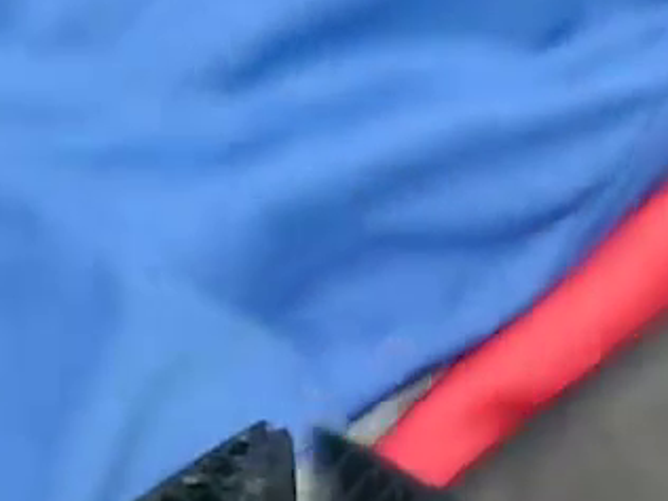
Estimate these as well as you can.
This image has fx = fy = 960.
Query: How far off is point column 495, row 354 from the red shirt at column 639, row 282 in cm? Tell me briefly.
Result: Roughly 3.6 centimeters in a straight line.
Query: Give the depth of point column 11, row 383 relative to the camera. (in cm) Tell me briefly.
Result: 21.1 centimeters, roughly.
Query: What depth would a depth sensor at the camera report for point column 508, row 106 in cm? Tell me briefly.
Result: 22.0 centimeters, roughly.
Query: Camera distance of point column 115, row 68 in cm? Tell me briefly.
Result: Maybe 20.2 centimeters.
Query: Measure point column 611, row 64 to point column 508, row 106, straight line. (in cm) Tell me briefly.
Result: ~2.6 centimeters
